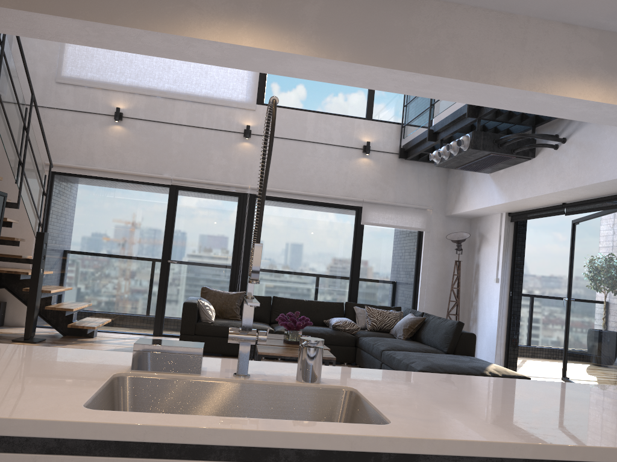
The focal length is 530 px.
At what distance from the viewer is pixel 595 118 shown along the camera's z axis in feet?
11.5

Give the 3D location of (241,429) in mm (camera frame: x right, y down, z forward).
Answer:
(-138, 393, 1099)

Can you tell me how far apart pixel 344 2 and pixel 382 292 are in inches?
206

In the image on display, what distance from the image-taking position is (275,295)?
7.44m

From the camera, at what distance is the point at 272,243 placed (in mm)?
7470

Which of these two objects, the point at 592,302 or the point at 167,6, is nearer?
the point at 167,6

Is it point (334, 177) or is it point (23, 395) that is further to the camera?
point (334, 177)

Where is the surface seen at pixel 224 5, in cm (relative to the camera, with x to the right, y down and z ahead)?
(-45, -126, 287)

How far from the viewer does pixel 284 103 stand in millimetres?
7574

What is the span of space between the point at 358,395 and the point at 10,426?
907 mm

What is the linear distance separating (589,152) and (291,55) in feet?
10.5

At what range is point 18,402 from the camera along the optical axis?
3.74ft

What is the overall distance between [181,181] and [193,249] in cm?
93

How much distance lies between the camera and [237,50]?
2942 mm

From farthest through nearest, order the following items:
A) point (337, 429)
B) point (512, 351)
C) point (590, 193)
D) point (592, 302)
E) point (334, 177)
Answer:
point (334, 177) > point (512, 351) > point (592, 302) > point (590, 193) > point (337, 429)

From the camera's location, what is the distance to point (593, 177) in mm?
4692

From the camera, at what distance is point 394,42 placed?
118 inches

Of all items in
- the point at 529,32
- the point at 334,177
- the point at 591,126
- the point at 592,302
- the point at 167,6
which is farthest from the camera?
the point at 334,177

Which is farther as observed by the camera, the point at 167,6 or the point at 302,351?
the point at 167,6

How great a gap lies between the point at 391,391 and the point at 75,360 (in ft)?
3.17

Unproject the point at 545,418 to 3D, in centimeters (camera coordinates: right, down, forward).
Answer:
(64, 49, 145)

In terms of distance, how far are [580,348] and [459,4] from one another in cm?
476

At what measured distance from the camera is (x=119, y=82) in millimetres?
7150
